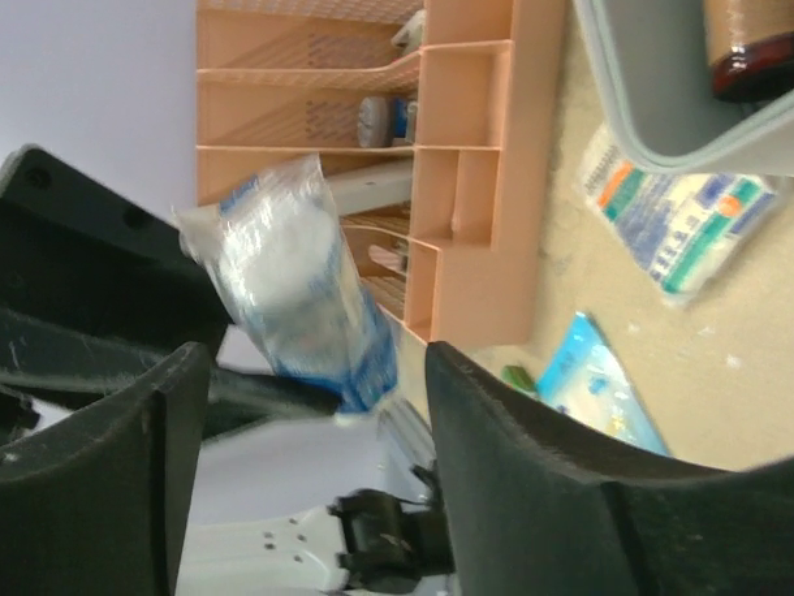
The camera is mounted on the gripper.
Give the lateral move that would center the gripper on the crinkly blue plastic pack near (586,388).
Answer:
Right 188 millimeters
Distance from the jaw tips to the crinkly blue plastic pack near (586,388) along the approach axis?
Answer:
114 millimeters
